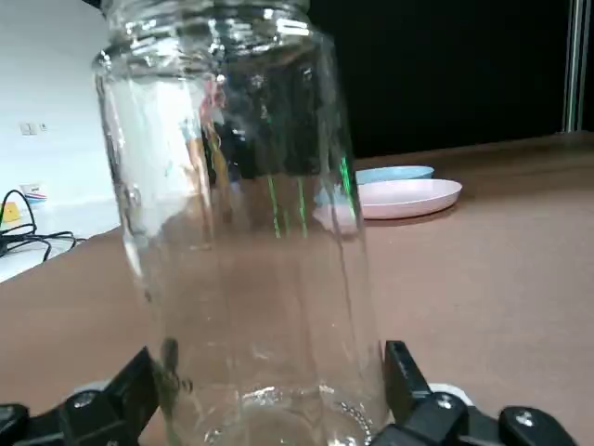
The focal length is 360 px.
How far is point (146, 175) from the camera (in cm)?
9.9
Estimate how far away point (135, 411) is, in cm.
11.2
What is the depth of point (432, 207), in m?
0.45
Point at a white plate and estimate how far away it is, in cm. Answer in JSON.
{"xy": [413, 192], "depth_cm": 54.7}
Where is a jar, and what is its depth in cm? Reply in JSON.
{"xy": [224, 115], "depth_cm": 9.7}
